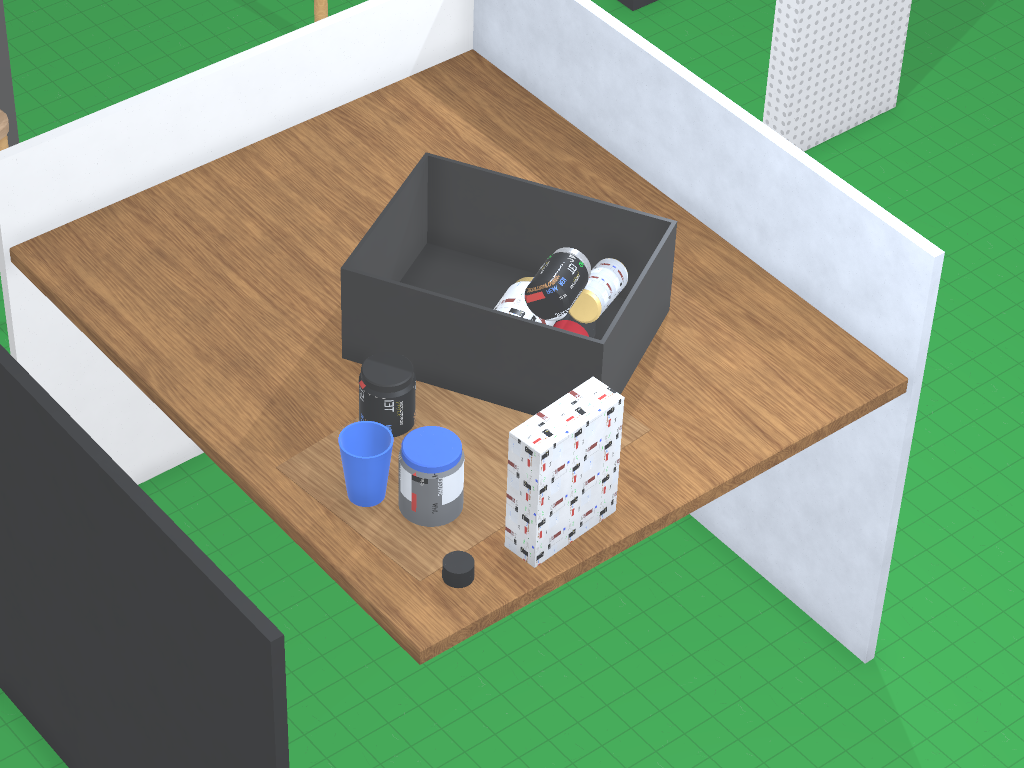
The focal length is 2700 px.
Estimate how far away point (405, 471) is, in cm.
363.8
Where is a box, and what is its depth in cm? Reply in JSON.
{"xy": [563, 471], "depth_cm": 356.7}
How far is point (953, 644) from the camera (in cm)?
438.8
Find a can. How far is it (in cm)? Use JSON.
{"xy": [600, 290], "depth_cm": 389.4}
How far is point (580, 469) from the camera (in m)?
3.598
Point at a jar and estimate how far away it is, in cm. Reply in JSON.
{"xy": [431, 476], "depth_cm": 362.5}
